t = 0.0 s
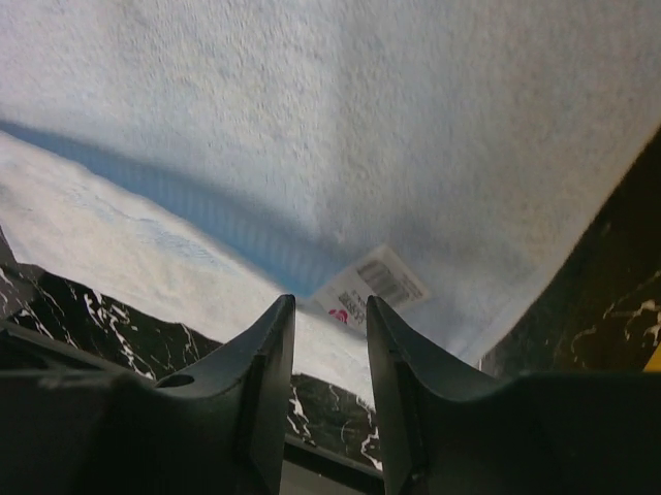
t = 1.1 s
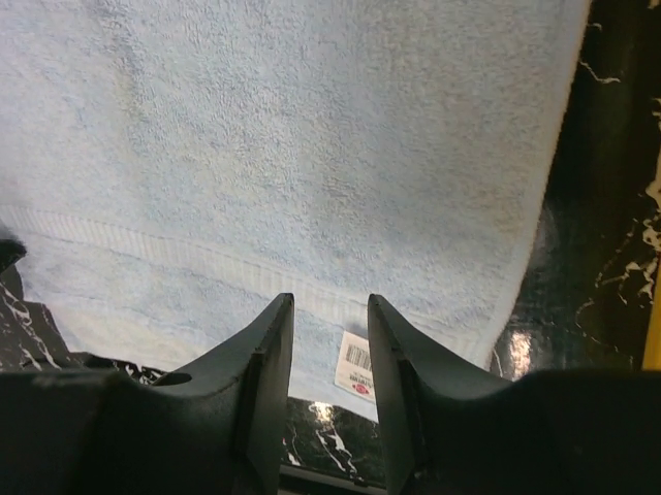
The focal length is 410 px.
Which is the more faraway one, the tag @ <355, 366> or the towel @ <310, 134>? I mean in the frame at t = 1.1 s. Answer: The more distant is the tag.
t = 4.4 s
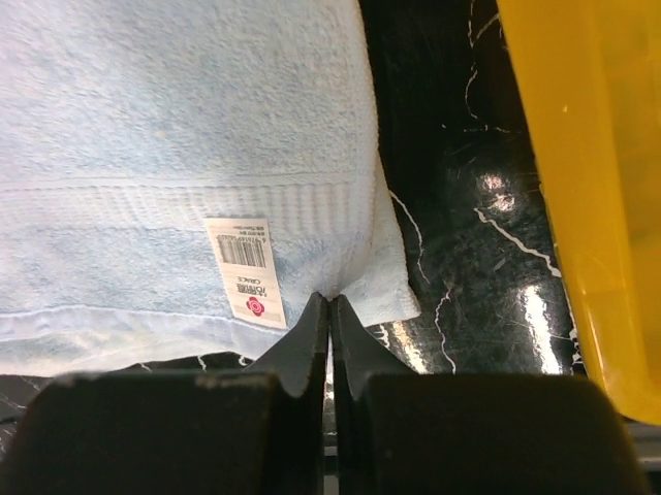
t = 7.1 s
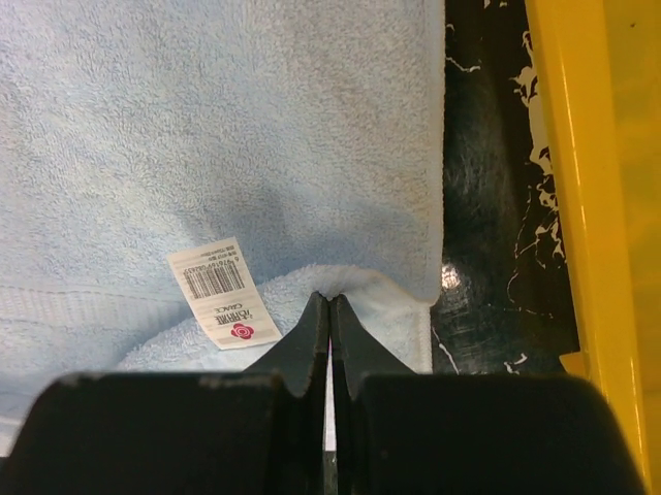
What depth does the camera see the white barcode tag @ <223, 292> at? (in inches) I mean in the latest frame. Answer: 7.0 inches from the camera.
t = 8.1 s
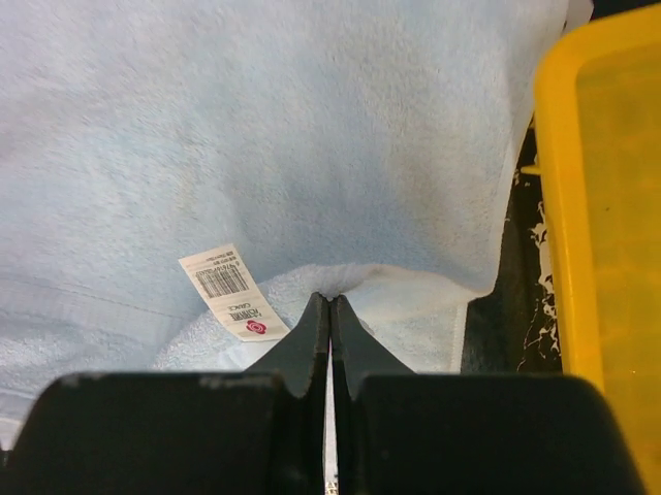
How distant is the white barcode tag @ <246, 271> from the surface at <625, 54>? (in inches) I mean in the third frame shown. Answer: Around 5.8 inches.
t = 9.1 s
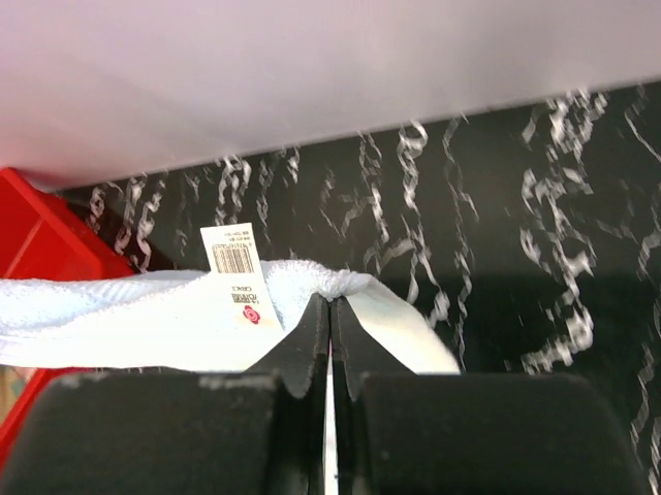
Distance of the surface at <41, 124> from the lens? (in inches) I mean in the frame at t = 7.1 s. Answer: I'd estimate 6.2 inches.
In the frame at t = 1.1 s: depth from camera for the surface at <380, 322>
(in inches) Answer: It's roughly 4.6 inches from the lens.
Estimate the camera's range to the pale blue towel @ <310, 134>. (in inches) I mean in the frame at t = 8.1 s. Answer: Roughly 8.7 inches from the viewpoint.
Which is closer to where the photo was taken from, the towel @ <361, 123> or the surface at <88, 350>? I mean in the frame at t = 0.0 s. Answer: Going with the towel @ <361, 123>.
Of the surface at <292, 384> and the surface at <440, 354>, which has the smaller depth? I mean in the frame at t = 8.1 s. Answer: The surface at <292, 384> is closer.
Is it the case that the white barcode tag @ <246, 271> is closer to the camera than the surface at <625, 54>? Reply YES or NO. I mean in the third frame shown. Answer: NO
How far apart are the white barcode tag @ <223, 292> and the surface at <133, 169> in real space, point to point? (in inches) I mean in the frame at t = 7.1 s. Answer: Straight line: 2.5 inches.
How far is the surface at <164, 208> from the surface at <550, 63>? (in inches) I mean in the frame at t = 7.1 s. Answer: Around 5.7 inches, point to point.
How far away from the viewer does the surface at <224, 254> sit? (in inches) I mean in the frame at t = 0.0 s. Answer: About 8.2 inches from the camera.
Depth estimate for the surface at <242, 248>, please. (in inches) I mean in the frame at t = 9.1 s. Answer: It's about 6.3 inches away.
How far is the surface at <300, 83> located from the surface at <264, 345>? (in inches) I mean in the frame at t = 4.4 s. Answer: Somewhere around 4.9 inches.
